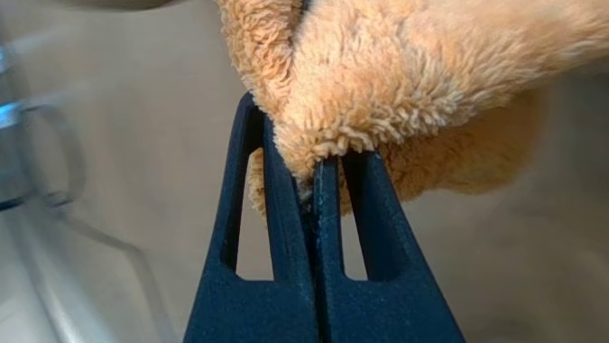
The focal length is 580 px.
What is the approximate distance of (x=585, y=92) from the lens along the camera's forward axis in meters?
0.213

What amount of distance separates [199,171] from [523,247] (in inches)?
13.11

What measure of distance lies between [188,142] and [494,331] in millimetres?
313

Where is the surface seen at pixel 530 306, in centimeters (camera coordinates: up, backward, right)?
(-6.2, -28.8, 10.4)

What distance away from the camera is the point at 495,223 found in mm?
278

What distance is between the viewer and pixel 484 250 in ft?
0.960

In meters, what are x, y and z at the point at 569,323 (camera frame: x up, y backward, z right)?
(-0.066, -0.273, 0.115)

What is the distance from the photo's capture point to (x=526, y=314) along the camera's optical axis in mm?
291

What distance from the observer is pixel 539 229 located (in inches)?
10.24

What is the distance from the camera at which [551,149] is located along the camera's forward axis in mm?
237

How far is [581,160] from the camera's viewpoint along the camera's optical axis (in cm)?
22.8

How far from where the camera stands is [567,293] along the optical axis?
0.266m

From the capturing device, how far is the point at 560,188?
0.241 m

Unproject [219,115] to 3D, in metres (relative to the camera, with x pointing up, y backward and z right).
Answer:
(0.046, -0.471, -0.071)
